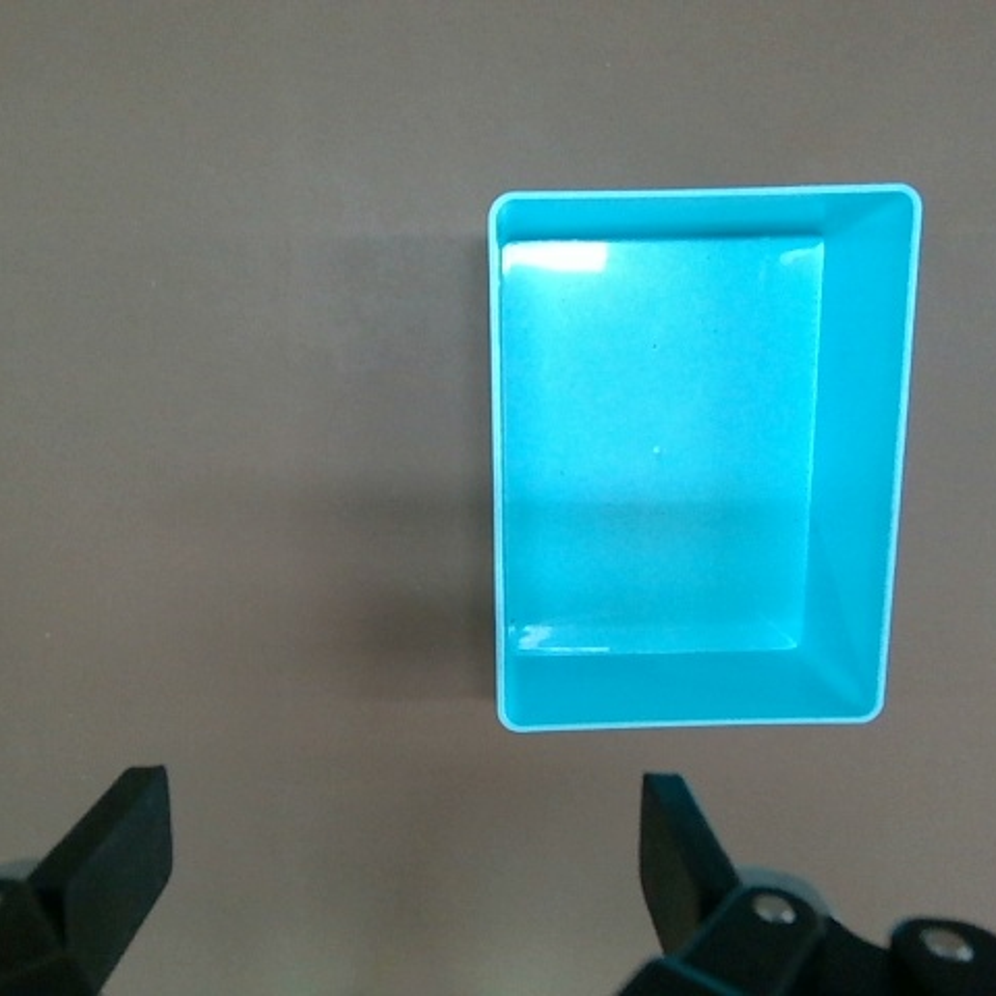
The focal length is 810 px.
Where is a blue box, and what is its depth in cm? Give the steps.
Position in the image: (702, 347)
Opposite edges: (493, 461), (900, 453)
Apparent size = sqrt((900 - 493)**2 + (461 - 453)**2) = 407 px
Physical size ~ 25.4 cm
Distance from the camera = focal length * physical size / apparent size = 810 * 25.4 / 407 = 50.6 cm
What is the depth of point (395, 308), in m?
0.55
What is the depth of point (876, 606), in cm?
48.7
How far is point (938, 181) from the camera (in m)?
0.53
